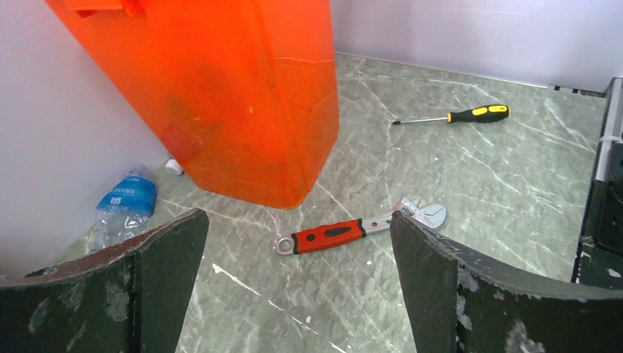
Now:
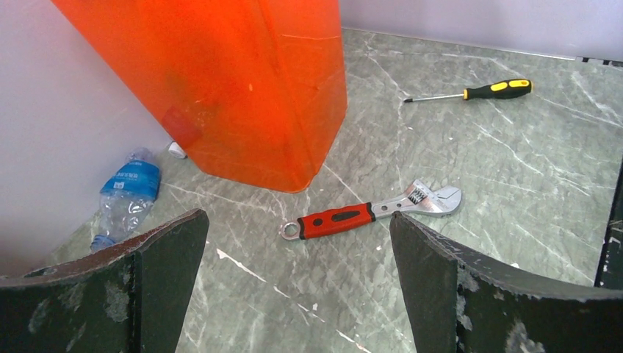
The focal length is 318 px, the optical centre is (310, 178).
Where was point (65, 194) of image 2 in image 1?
[62, 209]
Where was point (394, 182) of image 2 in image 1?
[384, 200]
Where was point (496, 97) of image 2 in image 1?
[477, 121]
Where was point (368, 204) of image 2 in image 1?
[359, 220]
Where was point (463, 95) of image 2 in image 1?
[447, 119]
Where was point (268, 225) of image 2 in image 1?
[263, 240]
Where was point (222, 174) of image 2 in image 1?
[218, 190]
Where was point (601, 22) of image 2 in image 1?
[568, 55]
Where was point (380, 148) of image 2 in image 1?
[370, 167]
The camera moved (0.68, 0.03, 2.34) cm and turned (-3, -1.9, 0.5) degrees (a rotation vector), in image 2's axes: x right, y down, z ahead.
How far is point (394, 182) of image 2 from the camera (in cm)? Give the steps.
In image 1: (384, 200)
Lens distortion: small
Corrected for the turn = (384, 200) rotated by (3, 1.9, -0.5) degrees = (395, 183)
Disparity in x = 395 - 394 = 1 px, too small to triangulate
Depth by eye: about 48.2 cm
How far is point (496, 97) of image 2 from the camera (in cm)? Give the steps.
In image 1: (477, 121)
Lens distortion: small
Corrected for the turn = (477, 121) rotated by (3, 1.9, -0.5) degrees = (492, 101)
Disparity in x = 492 - 496 = -4 px, too small to triangulate
Depth by eye: about 53.1 cm
